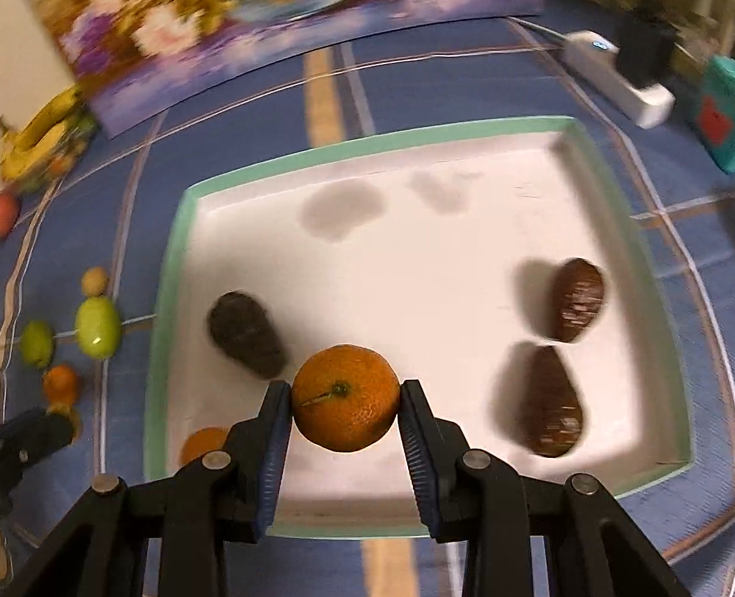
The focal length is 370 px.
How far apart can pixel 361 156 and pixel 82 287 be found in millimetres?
287

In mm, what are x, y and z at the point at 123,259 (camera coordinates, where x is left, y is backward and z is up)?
(218, -279, 35)

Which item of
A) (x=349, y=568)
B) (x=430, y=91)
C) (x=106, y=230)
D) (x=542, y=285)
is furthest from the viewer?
(x=106, y=230)

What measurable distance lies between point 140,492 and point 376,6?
17.76 inches

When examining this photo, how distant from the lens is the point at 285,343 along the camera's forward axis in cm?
21.6

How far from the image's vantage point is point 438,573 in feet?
0.491

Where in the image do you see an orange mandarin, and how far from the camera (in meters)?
(346, 398), 0.105 meters

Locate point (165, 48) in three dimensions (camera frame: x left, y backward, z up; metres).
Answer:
(0.232, -0.315, 0.296)

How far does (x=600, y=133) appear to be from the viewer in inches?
9.14

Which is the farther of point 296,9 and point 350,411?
point 296,9

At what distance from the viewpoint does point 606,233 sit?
200mm

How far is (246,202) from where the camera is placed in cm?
26.8

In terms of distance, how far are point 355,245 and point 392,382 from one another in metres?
0.137

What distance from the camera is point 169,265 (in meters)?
0.227

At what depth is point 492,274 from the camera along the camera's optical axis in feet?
0.685

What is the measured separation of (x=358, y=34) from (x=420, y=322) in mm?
343

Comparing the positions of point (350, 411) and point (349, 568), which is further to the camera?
point (349, 568)

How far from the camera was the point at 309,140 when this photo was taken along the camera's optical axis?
0.909 feet
